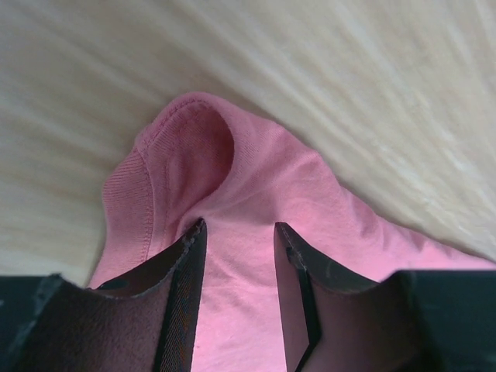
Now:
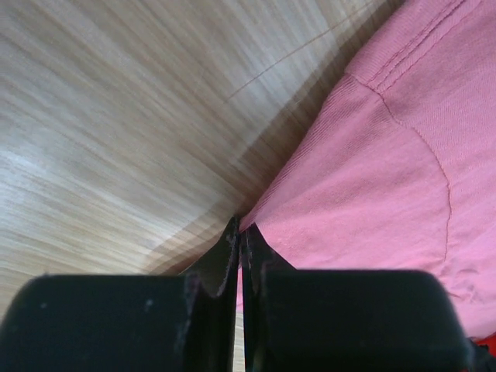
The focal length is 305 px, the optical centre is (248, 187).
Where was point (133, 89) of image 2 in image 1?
out of view
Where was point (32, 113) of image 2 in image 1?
out of view
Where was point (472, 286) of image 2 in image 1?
out of view
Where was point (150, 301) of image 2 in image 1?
on the gripper
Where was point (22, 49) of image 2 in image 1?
out of view
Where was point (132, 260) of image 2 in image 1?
out of view
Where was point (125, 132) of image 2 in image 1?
out of view
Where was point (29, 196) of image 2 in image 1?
out of view
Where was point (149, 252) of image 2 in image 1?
out of view
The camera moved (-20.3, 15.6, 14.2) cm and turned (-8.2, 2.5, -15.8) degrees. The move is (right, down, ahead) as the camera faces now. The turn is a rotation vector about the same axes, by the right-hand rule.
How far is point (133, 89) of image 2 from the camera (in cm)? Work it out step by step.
In image 1: out of view, so can't triangulate
Estimated depth ≈ 9.2 cm
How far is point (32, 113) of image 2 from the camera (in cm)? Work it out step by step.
In image 1: out of view, so can't triangulate
Estimated depth ≈ 9.2 cm
